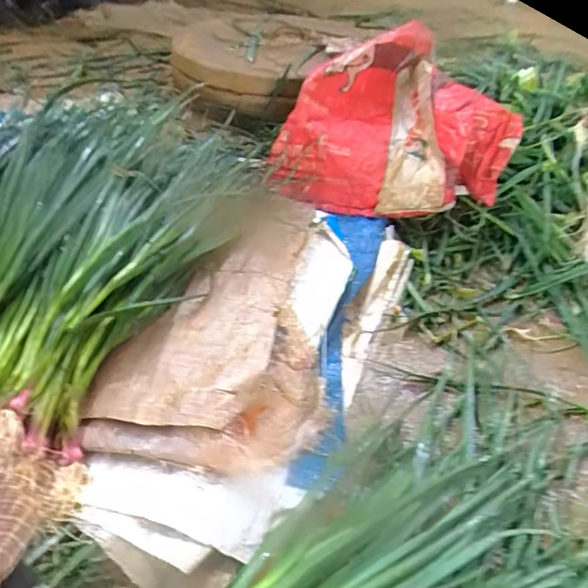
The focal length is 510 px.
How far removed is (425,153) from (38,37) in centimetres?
126.8

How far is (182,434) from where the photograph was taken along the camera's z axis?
543 mm

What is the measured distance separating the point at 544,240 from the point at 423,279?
0.674 ft

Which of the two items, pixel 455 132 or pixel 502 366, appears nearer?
pixel 502 366

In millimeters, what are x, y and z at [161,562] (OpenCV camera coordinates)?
(-127, 256, 493)

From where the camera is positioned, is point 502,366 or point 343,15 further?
point 343,15

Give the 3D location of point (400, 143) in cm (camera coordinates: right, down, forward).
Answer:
(18.0, -25.5, 87.2)

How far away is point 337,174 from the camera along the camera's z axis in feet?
2.897

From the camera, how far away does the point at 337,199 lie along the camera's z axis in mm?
894

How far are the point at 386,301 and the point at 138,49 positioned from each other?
1.119 m

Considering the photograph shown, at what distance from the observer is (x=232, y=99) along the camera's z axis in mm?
1103

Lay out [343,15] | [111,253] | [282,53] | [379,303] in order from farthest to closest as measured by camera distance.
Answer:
[343,15] > [282,53] > [379,303] > [111,253]

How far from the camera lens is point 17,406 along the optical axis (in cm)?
52.2

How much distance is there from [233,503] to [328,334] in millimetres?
252

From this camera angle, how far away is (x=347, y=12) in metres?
1.540

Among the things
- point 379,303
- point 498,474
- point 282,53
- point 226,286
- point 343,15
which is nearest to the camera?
point 498,474

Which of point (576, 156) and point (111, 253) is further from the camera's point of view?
point (576, 156)

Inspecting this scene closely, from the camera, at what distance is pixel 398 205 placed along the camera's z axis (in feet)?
2.785

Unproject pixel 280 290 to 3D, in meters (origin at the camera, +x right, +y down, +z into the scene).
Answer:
(-0.019, -0.005, 0.701)

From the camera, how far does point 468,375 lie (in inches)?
27.57

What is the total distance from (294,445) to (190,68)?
93.4cm

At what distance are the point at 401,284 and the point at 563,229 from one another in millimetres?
272

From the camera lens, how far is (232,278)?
0.718m
